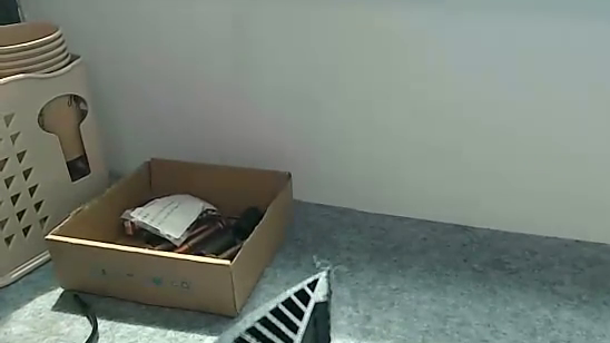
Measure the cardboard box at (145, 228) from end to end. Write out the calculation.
Physical span: about 16.6 cm
Opposite edges: (69, 217), (277, 247)
Apparent span = sqrt((277 - 69)^2 + (247 - 217)^2) = 210 px
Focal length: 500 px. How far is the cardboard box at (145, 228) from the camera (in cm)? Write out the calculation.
Depth = focal length * physical span / apparent span = 500 * 16.6 / 210 = 39.5 cm
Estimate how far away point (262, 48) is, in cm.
46.2
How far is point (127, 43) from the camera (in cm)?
49.3
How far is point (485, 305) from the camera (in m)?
0.394
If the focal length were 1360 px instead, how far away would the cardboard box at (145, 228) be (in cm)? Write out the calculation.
Depth = focal length * physical span / apparent span = 1360 * 16.6 / 210 = 107.5 cm
